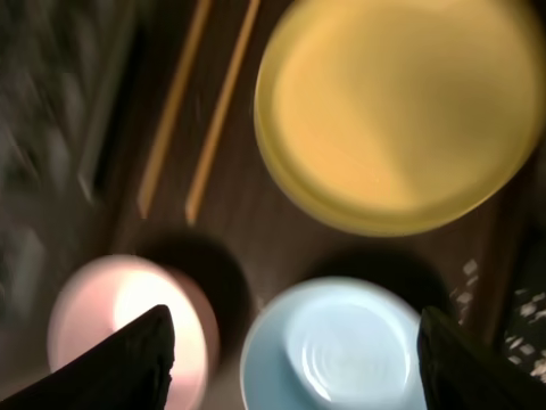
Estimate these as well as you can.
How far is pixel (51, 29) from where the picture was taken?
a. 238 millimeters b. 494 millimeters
a
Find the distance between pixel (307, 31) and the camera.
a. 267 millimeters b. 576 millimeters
a
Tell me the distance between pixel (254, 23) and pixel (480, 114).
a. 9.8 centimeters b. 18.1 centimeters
b
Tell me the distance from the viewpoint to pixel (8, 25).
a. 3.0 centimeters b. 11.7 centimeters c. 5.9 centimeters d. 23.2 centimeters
d
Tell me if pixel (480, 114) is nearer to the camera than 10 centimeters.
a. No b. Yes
a
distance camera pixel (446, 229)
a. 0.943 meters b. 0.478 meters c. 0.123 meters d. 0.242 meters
d
